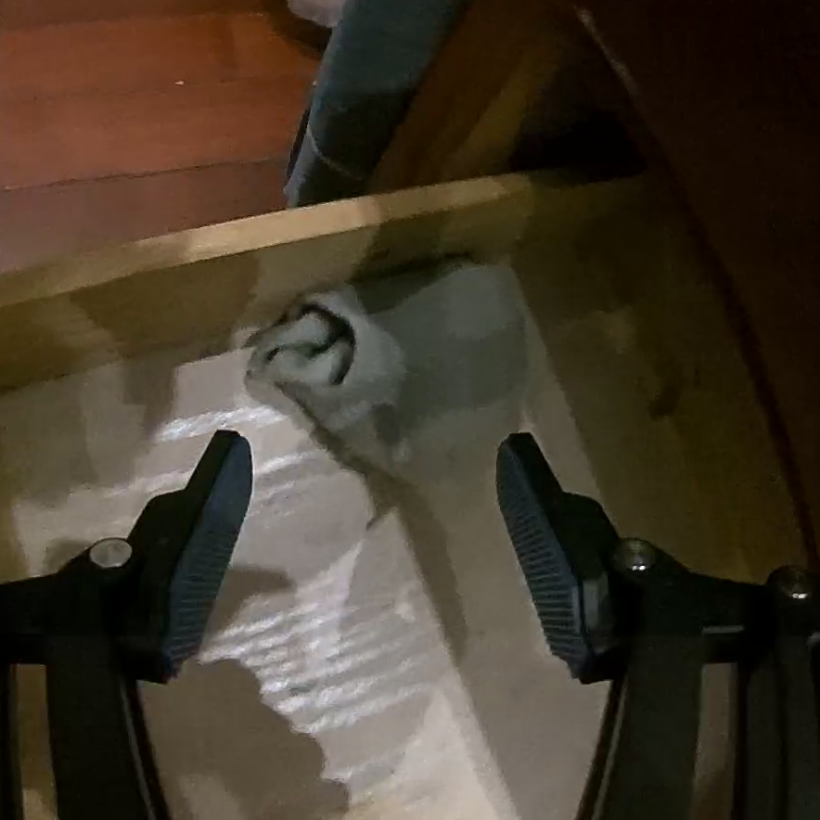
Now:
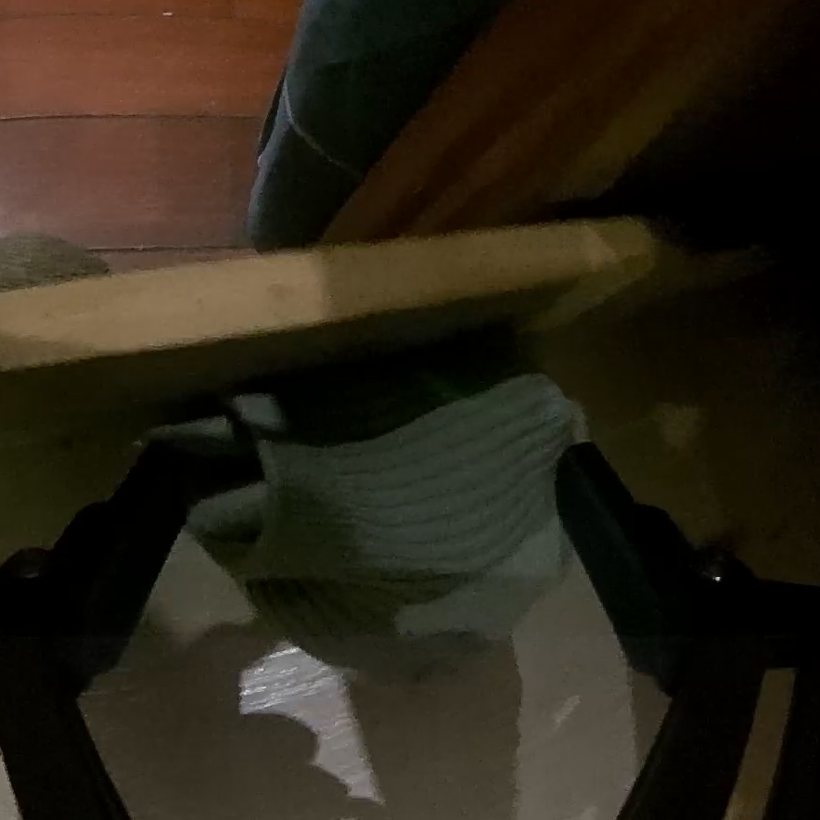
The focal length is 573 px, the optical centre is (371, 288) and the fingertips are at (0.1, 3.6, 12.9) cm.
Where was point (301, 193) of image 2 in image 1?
[326, 195]
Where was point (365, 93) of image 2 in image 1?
[363, 127]
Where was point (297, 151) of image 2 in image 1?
[321, 173]
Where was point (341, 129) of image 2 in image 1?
[351, 152]
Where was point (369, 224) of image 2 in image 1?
[385, 188]
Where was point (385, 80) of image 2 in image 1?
[379, 112]
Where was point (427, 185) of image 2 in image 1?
[407, 171]
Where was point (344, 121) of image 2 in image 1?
[352, 147]
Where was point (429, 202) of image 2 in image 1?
[415, 185]
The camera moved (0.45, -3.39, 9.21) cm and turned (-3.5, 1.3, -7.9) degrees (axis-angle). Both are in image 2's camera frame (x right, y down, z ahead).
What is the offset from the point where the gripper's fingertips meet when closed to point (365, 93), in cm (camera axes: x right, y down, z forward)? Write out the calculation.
Same point in image 1: (363, 127)
Lens distortion: too large to triangulate
Depth by eye ≈ 15.6 cm
Right of the camera ≈ -0.2 cm
Down from the camera ≈ -5.6 cm
Offset = (right, down, depth) - fingertips = (-0.2, -5.6, 15.6) - (0.1, 3.6, 12.9) = (-0.3, -9.2, 2.7) cm
Between the fingers? no
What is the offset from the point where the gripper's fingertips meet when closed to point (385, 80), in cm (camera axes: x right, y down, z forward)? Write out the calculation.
Same point in image 1: (379, 112)
Lens distortion: small
With the camera's turn undone = (379, 112) rotated by (3.5, -1.3, 7.9) degrees = (393, 75)
Disparity in x = 393 - 385 = 8 px, too small to triangulate
Depth by eye ≈ 14.8 cm
Right of the camera ≈ 0.4 cm
Down from the camera ≈ -5.7 cm
Offset = (right, down, depth) - fingertips = (0.4, -5.7, 14.8) - (0.1, 3.6, 12.9) = (0.3, -9.3, 1.9) cm
Between the fingers? no
